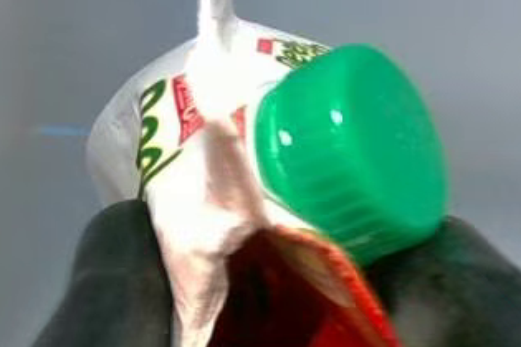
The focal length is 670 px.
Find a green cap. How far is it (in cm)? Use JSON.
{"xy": [351, 146], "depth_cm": 7.1}
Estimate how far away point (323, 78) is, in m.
0.07
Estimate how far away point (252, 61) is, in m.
0.09
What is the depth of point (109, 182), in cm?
10.6
